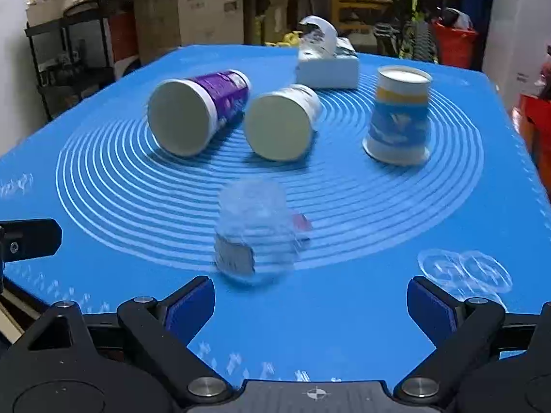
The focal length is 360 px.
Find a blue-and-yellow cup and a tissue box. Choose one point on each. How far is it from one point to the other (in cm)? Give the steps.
Blue-and-yellow cup: pixel (399, 130), depth ≈ 33.6 cm
Tissue box: pixel (318, 73), depth ≈ 50.4 cm
Difference in the image plane ≈ 13.8 cm
Depth difference = 50.4 - 33.6 = 16.8 cm
Distance = √(difference in the image plane² + depth difference²) = √(13.8² + 16.8²) = 21.7 cm
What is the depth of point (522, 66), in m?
1.321
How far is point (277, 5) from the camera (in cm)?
169.4
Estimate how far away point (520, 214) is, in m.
0.293
